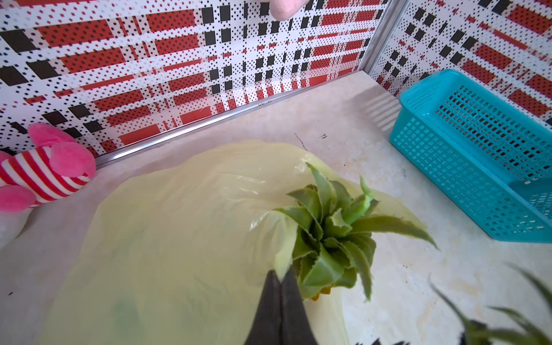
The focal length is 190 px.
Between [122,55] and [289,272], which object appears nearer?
[289,272]

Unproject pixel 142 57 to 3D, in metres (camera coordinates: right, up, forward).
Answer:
(-0.215, 0.166, 0.304)

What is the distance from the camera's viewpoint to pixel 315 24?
17.79 inches

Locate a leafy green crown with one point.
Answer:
(328, 232)

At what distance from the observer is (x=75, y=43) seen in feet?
0.818

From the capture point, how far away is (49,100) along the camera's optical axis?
274mm

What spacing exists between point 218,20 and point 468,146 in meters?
0.649

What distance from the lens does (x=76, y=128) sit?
0.322m

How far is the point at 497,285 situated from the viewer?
0.336 meters

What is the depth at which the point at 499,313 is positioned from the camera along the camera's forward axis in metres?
0.312

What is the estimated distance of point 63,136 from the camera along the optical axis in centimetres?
29.6

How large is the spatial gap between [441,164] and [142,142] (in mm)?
596

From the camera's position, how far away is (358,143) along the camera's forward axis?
45.9cm

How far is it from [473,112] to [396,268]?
44.2 cm

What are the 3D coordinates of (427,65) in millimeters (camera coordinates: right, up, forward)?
(411, 272, 536)

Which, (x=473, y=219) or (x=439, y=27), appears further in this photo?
(x=439, y=27)

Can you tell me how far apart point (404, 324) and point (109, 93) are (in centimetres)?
56.6

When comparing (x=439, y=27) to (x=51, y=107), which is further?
(x=439, y=27)
